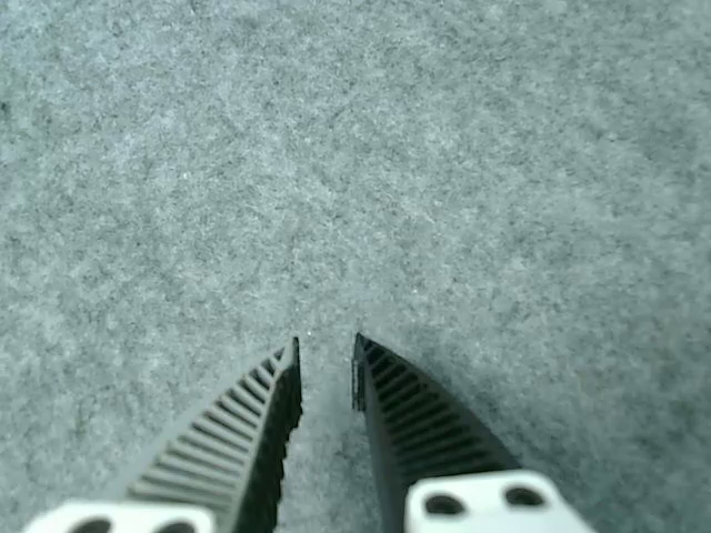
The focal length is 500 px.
Q: How far does the camera sit from the spot at pixel (390, 133) in m?
A: 0.185 meters.
Q: What is the distance between the camera and the spot at pixel (522, 208) in m?
A: 0.175 meters.
Q: Camera-to-spot at pixel (122, 23) range in m?
A: 0.204 meters.
Q: Find the depth of the spot at pixel (456, 102). In m, please.
A: 0.186 meters.
